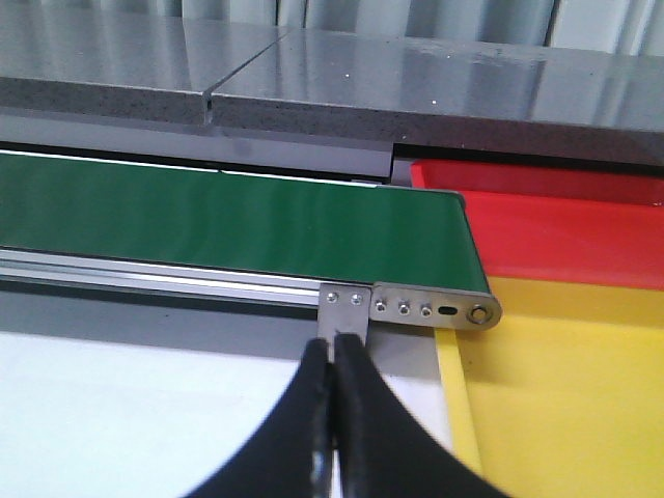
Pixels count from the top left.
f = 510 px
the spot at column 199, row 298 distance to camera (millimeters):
338
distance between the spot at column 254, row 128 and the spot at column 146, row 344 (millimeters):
324
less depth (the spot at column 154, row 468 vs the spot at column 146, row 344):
spot at column 154, row 468
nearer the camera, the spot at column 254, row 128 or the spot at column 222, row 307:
spot at column 222, row 307
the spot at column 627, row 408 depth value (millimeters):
329
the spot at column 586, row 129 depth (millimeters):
571
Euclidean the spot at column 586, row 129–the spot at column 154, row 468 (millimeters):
539
